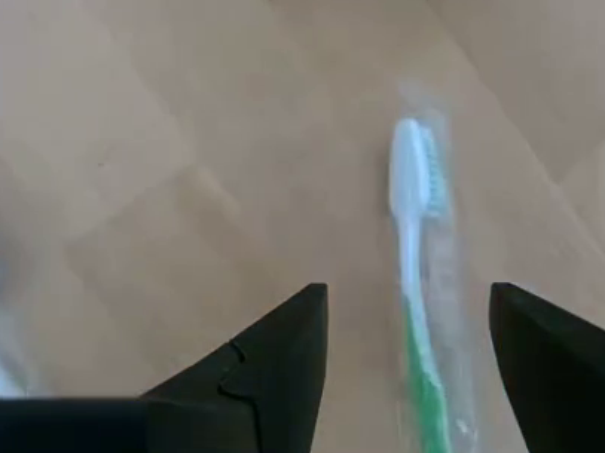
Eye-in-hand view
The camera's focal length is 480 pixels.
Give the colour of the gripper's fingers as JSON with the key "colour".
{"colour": "black"}
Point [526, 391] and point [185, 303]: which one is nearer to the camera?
point [526, 391]
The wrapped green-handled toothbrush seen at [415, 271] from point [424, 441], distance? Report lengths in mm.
55 mm
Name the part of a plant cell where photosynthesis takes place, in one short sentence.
Photosynthesis takes place in the chloroplasts.
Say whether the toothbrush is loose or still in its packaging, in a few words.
still in clear packaging
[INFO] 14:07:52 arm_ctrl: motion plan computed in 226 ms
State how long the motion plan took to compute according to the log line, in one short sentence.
The motion plan took 226 ms to compute.
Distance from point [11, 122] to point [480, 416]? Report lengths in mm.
170 mm
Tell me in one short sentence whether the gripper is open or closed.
The gripper is open.
